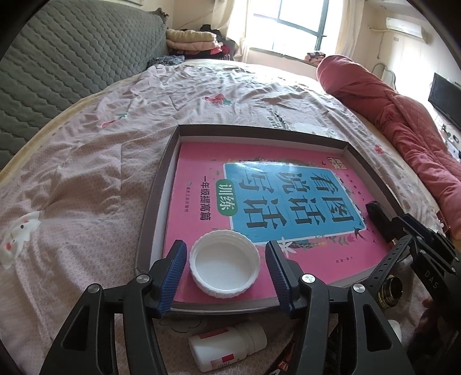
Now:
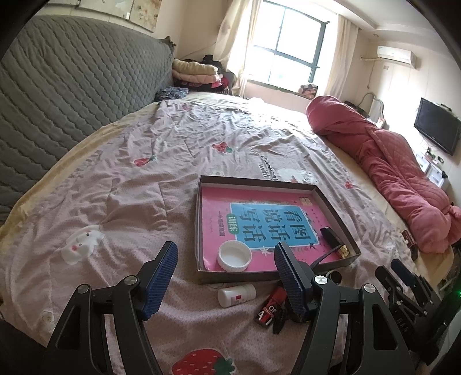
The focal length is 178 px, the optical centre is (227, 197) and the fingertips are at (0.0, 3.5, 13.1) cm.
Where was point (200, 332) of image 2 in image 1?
out of view
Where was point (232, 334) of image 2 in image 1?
out of view
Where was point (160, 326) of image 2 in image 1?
out of view
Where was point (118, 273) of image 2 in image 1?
[44, 285]
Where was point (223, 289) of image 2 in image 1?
[196, 341]
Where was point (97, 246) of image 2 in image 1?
[28, 242]
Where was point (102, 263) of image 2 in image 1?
[30, 268]
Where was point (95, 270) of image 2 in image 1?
[20, 279]
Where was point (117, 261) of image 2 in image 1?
[44, 266]
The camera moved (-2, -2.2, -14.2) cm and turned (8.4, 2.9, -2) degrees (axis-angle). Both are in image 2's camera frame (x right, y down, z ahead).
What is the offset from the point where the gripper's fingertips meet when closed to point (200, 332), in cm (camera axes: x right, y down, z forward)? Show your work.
Match in image 1: out of view, so can't triangulate
Depth by eye ≈ 16.4 cm
Right of the camera ≈ -3.2 cm
Down from the camera ≈ 15.8 cm
From the fingertips = (right, down, depth) − fingertips = (-3.2, 15.8, 16.4) − (0.0, 3.5, 13.1) = (-3.2, 12.3, 3.3) cm
Between the fingers? no
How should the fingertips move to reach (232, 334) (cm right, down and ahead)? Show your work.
Match in image 1: out of view, so can't triangulate
Depth by eye ≈ 17.0 cm
Right of the camera ≈ 0.6 cm
Down from the camera ≈ 16.7 cm
From the fingertips = (right, down, depth) − fingertips = (0.6, 16.7, 17.0) − (0.0, 3.5, 13.1) = (0.6, 13.2, 3.9) cm
Between the fingers? no
